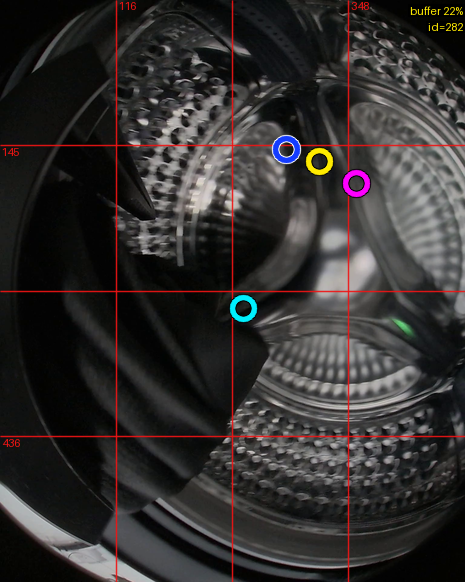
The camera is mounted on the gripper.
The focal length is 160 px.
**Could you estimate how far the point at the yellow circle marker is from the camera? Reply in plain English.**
Depth: 12.1 centimeters.

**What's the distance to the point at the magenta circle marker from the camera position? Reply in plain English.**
Somewhere near 10.5 centimeters.

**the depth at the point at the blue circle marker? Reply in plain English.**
The depth is 13.4 centimeters.

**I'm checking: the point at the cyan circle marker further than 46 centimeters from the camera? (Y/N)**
N

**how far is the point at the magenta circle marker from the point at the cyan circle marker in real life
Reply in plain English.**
I get 19.6 centimeters.

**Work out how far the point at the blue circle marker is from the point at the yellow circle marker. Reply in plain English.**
About 4.0 centimeters, straight-line.

